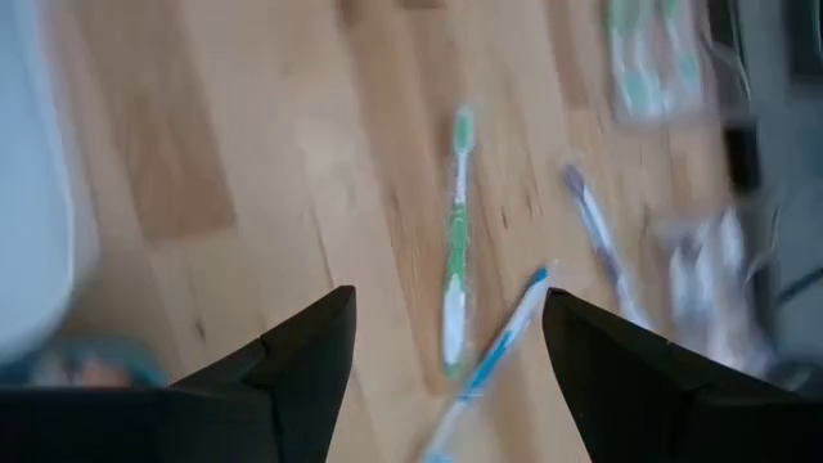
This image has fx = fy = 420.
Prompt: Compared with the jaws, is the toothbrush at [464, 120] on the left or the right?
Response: Right

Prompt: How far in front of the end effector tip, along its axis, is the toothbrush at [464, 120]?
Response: 20.9 cm

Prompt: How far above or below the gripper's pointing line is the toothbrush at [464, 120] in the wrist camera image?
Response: 2.8 cm up

